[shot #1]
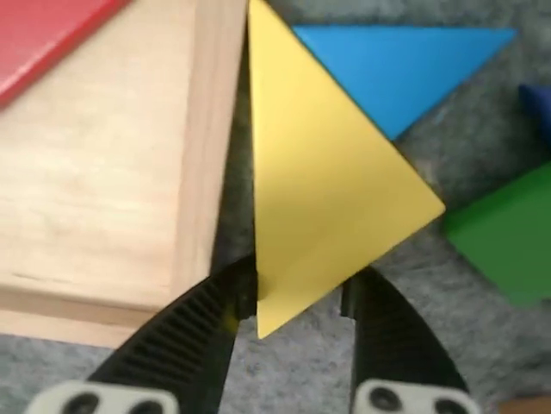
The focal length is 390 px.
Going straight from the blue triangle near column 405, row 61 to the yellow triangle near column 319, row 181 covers 0.03 metres.
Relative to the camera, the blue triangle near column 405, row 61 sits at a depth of 0.09 metres.
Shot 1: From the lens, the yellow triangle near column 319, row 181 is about 0.10 metres away.
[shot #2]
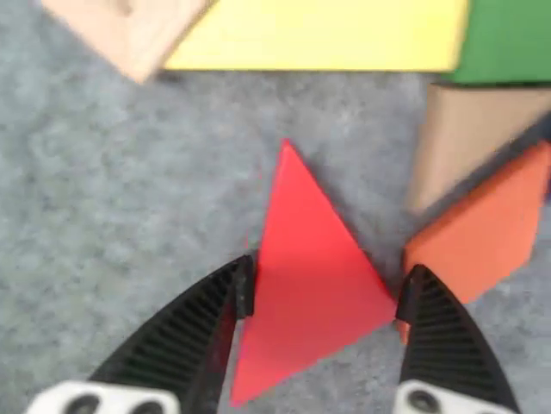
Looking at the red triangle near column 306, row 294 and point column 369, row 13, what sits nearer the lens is point column 369, row 13.
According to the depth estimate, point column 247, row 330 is 0.12 metres from the camera.
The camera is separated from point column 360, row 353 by 0.14 metres.
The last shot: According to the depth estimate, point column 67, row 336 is 0.13 metres from the camera.
